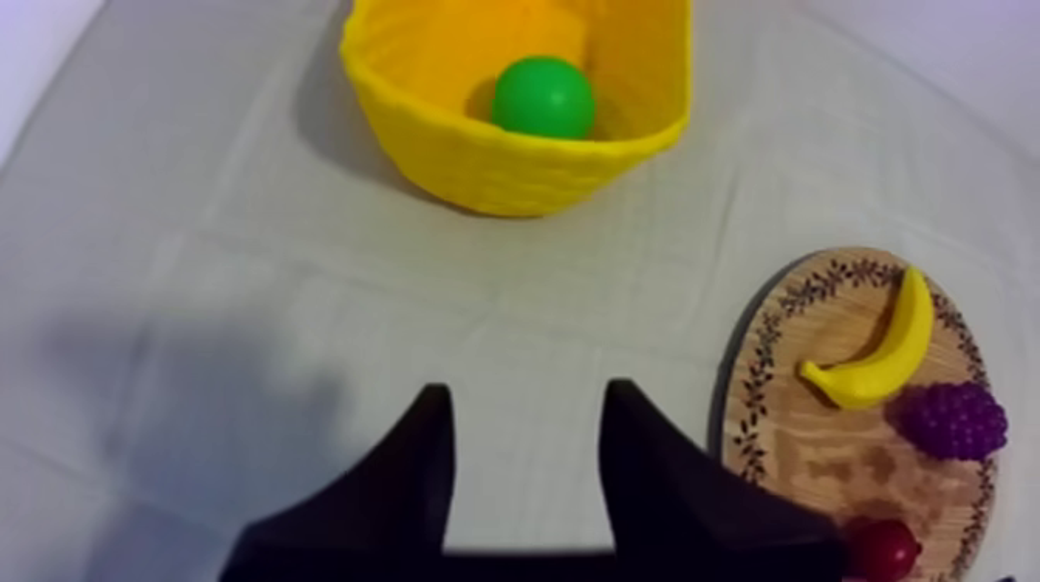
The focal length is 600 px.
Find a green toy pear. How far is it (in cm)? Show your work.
Location: (542, 96)
Opposite edges: (495, 89), (595, 103)
Size in the image = √((595 - 495)² + (103 - 89)²) = 101 px
True size ≈ 6.4 cm
Distance = focal length · true size / size in the image = 600 · 6.4 / 101 = 38.0 cm
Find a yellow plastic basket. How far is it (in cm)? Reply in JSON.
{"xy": [511, 169], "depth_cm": 30.7}
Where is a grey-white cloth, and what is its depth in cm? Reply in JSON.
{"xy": [232, 279], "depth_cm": 34.9}
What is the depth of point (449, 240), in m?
0.385
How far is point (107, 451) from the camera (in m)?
0.298
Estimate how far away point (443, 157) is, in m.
0.312
